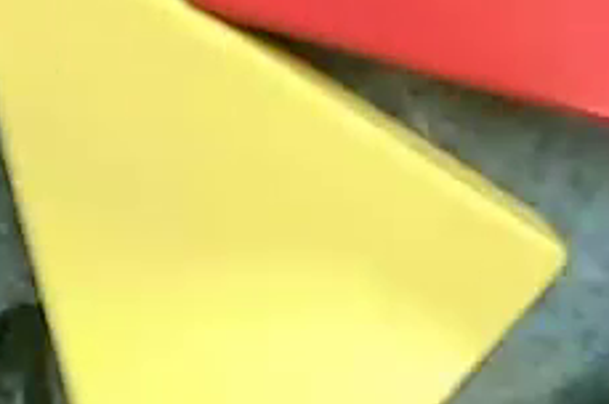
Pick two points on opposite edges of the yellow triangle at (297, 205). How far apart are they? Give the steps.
True span: about 3.8 cm
Endpoints: (38, 274), (455, 164)
Span in pixels = sqrt((455 - 38)^2 + (274 - 164)^2) = 431 px
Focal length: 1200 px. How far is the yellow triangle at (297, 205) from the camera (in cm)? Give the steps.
Distance from the camera = focal length * true span / span in pixels = 1200 * 3.8 / 431 = 10.6 cm
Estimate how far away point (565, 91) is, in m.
0.101
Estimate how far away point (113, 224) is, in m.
0.107
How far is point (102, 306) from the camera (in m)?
0.110
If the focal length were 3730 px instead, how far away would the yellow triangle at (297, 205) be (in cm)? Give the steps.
Distance from the camera = focal length * true span / span in pixels = 3730 * 3.8 / 431 = 32.9 cm
